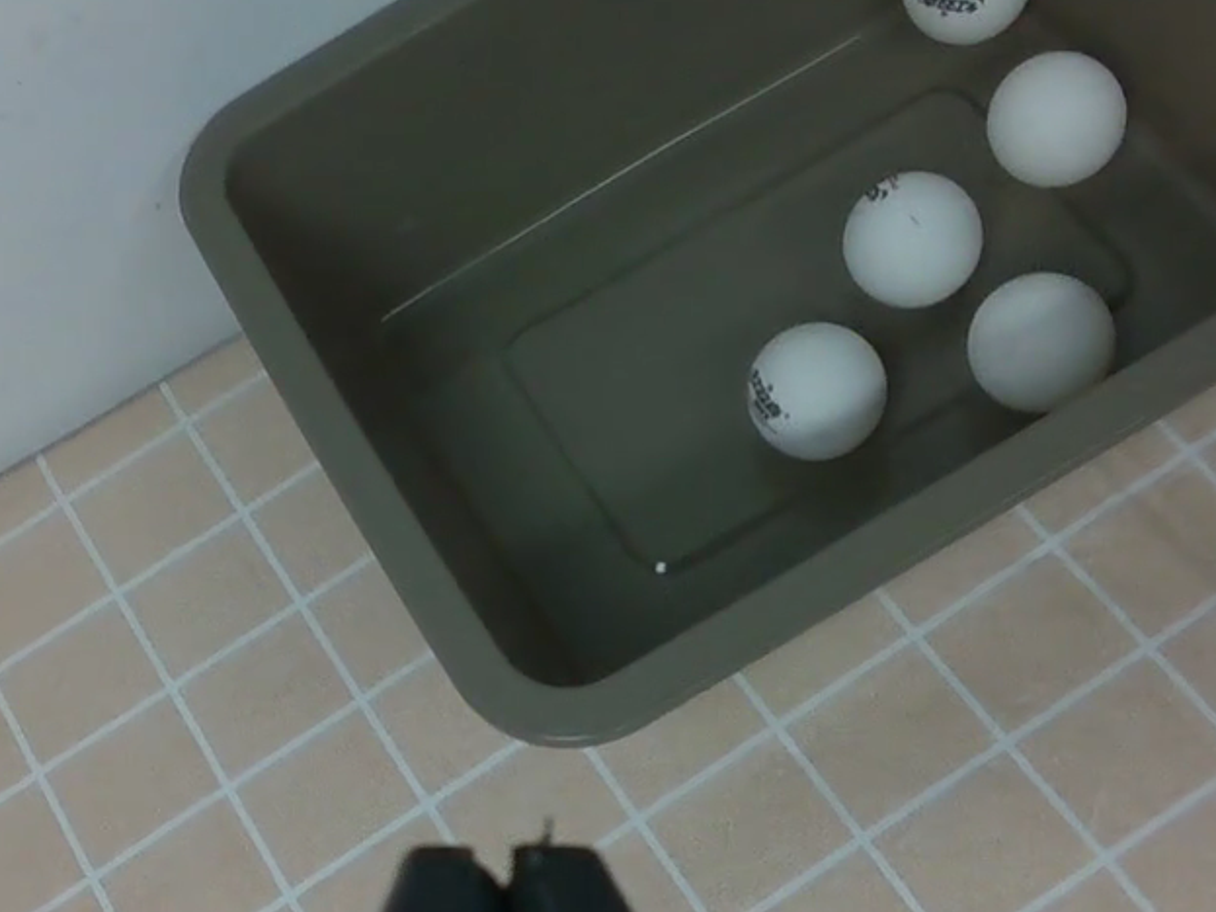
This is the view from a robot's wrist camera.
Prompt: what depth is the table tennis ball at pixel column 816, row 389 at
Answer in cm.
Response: 50.7 cm

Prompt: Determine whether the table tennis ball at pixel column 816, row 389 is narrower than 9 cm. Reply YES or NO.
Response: YES

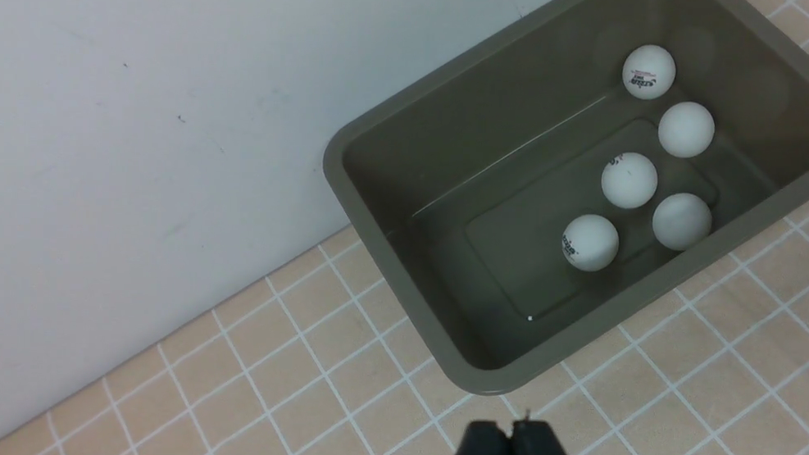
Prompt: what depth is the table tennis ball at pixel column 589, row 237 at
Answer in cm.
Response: 51.3 cm

